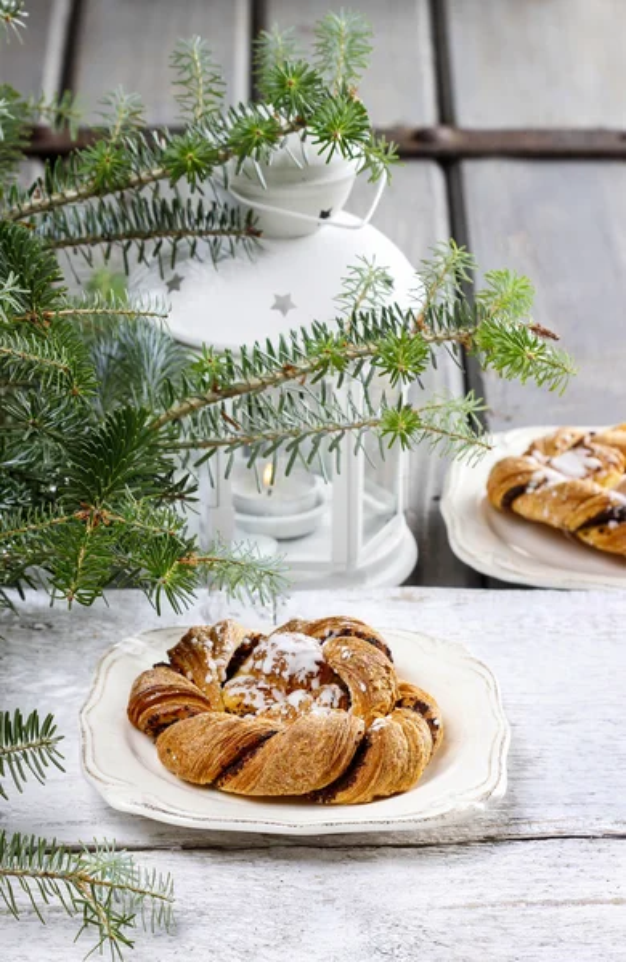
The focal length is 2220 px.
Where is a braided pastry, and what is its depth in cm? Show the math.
Position in the image: (289, 714)
Edge pixels: (132, 695), (440, 730)
Size in the image = √((440 - 132)² + (730 - 695)²) = 310 px
Real size ≈ 14.7 cm
Depth = focal length × real size / size in the image = 2220 × 14.7 / 310 = 105.3 cm
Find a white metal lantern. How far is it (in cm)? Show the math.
Position in the image: (302, 499)
Edge pixels: (264, 201), (334, 586)
Size in the image = √((334 - 264)² + (586 - 201)²) = 391 px
Real size ≈ 22.8 cm
Depth = focal length × real size / size in the image = 2220 × 22.8 / 391 = 129.5 cm
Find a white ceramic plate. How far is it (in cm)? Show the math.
Position in the image: (222, 810)
Edge pixels: (84, 755), (508, 743)
Size in the image = √((508 - 84)² + (755 - 743)²) = 424 px
Real size ≈ 20.0 cm
Depth = focal length × real size / size in the image = 2220 × 20.0 / 424 = 104.7 cm
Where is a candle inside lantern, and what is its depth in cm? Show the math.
Position in the image: (273, 491)
Edge pixels: (233, 491), (317, 493)
Size in the image = √((317 - 233)² + (493 - 491)²) = 84 px
Real size ≈ 5.1 cm
Depth = focal length × real size / size in the image = 2220 × 5.1 / 84 = 134.8 cm
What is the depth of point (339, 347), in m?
1.057
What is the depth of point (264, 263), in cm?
123.7
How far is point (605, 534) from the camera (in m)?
1.313
